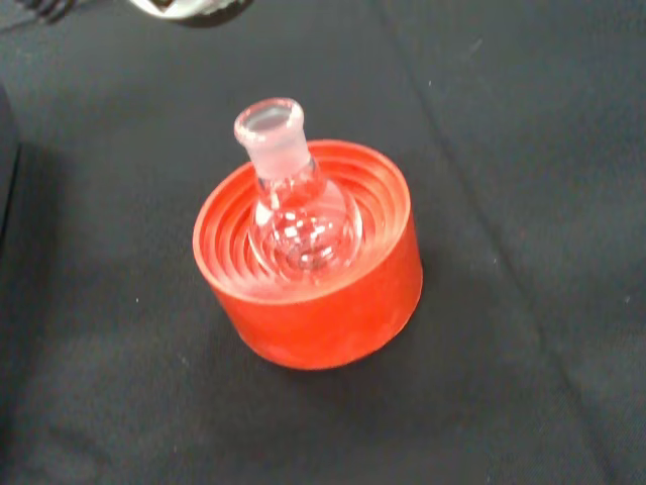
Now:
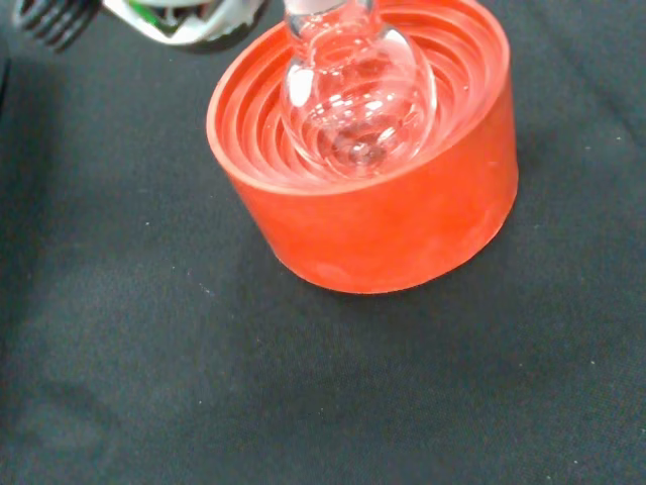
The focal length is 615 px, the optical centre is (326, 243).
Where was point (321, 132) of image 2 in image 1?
[277, 250]
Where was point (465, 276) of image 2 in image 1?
[378, 359]
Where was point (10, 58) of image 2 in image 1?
[21, 142]
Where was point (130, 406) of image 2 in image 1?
[120, 450]
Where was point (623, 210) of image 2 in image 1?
[492, 316]
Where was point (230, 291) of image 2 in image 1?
[202, 361]
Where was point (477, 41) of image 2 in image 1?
[392, 192]
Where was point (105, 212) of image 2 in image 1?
[102, 289]
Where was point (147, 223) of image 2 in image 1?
[137, 300]
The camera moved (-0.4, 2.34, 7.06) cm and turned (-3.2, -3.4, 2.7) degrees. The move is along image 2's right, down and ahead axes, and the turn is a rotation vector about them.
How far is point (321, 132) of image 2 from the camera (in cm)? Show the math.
Same point in image 1: (277, 250)
Lens distortion: small
Without the rotation = (277, 250) rotated by (3.2, 3.4, -2.7) degrees = (313, 217)
Parallax in y = 217 - 132 = 85 px
Pixels from centre = 217 - 243 = -26 px
Depth = (focal length × move down - pixels from centre × move ahead) / parallax = (615 × 2.34 - (-26) × 7.06) / 85 = (1439.1 - (-183.56)) / 85 = 1622.66 / 85 = 19.1 cm
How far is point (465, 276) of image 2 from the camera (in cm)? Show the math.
Same point in image 1: (378, 359)
Lens distortion: small
Without the rotation = (378, 359) rotated by (3.2, 3.4, -2.7) degrees = (419, 321)
Parallax in x = 419 - 465 = -46 px
Pixels from centre = 419 - 326 = 93 px
Depth = (focal length × move right - pixels from centre × move ahead) / parallax = (615 × (-0.4) - 93 × 7.06) / (-46) = (-246 - 656.58) / (-46) = -902.58 / (-46) = 19.6 cm
